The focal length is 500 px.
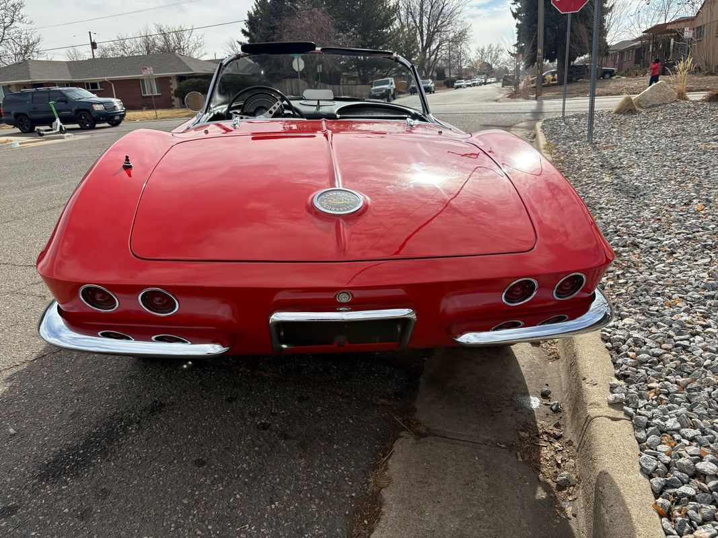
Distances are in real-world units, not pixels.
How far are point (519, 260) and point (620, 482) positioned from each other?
778mm

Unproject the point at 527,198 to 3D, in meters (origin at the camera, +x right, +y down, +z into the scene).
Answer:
(0.66, -0.28, 1.97)

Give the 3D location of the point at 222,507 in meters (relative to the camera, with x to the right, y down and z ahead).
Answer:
(-0.46, 0.80, 1.68)

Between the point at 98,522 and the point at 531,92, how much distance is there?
108 feet

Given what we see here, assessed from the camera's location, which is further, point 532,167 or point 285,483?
point 532,167

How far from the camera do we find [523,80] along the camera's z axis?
3434cm

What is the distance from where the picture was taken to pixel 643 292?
9.28 feet

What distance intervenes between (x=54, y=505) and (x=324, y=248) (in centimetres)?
123

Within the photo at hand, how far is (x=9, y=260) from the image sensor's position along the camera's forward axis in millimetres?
3951

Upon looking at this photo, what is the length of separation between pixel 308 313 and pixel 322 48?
105 inches

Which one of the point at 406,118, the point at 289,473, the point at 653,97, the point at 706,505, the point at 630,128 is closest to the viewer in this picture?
the point at 706,505

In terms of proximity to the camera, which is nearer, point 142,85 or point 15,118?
point 15,118

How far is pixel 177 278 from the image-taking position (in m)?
1.60

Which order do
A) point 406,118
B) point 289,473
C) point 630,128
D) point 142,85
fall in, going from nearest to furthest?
point 289,473 < point 406,118 < point 630,128 < point 142,85

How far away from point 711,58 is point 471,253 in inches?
1339

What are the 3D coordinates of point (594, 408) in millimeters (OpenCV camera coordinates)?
(925, 548, 1958)

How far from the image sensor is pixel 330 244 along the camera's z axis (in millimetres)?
1688

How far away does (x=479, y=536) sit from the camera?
1594 millimetres

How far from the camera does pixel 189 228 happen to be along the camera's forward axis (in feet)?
5.74

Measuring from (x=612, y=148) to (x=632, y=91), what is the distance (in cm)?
1789

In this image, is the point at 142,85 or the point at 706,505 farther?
the point at 142,85

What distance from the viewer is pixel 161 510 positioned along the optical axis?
1653 millimetres

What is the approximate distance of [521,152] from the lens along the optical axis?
2.36 metres
